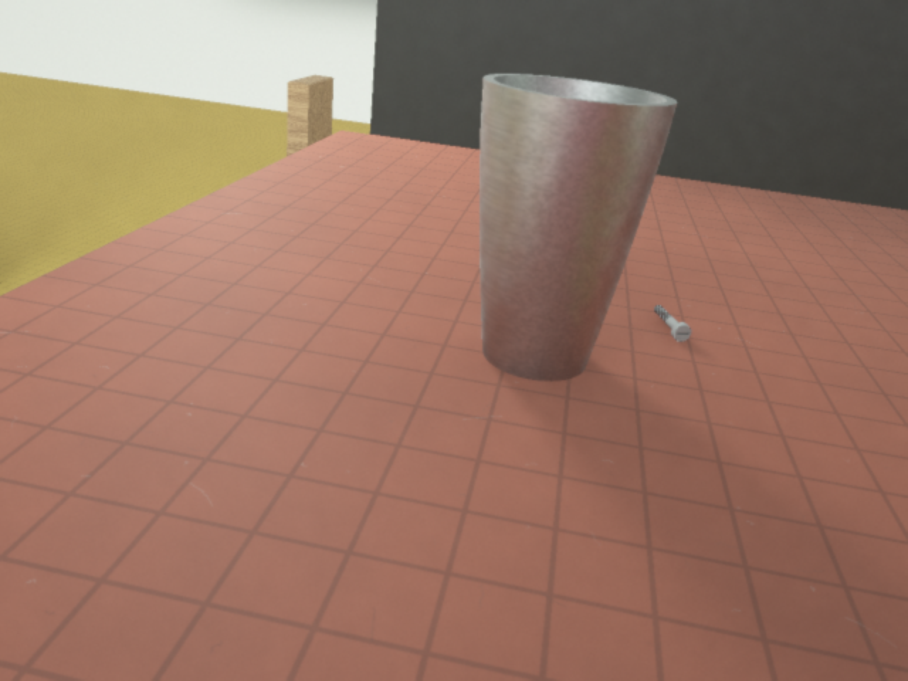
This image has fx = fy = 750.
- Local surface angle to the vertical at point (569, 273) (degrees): 7
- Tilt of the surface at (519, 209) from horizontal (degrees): 84
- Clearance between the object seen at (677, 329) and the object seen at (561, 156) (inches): 1.7
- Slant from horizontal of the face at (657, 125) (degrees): 86
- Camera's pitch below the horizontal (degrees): 25
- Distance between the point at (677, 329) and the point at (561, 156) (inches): 4.4
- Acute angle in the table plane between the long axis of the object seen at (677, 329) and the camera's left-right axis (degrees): 81
